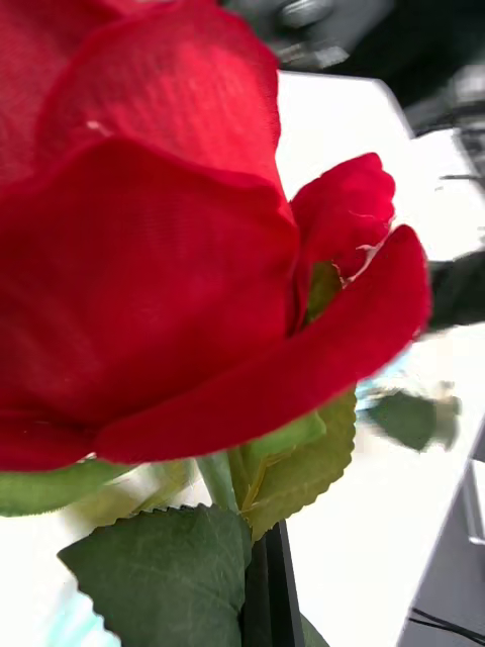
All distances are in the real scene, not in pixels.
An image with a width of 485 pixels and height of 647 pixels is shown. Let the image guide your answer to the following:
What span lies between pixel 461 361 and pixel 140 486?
2.235ft

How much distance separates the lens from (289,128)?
2.151 ft

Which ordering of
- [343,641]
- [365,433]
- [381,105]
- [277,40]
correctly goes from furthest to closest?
[277,40] → [381,105] → [365,433] → [343,641]

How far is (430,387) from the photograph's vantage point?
658 millimetres

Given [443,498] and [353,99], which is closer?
[443,498]

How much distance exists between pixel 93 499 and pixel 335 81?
0.907 m

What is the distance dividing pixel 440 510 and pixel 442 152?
0.674 m

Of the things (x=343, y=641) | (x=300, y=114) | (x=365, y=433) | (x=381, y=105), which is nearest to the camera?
(x=343, y=641)

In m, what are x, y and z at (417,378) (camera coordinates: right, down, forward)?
(0.287, 0.089, 0.639)

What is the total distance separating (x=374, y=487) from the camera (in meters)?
0.492

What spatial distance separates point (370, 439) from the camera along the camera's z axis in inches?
20.41

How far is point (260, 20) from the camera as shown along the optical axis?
1.912 metres

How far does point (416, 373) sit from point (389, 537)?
268mm

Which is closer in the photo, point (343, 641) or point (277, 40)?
point (343, 641)

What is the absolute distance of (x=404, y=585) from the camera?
1.533 feet

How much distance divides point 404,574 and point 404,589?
0.051 feet

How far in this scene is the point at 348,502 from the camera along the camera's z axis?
45.6 centimetres

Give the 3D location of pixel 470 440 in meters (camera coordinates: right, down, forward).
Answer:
(0.401, 0.204, 0.685)

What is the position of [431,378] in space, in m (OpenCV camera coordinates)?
(0.326, 0.094, 0.672)

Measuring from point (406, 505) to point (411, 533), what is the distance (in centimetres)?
3.3

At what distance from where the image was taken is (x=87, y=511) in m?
0.286

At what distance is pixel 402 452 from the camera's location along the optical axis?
553 millimetres

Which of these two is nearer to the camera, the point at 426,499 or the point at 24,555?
the point at 24,555
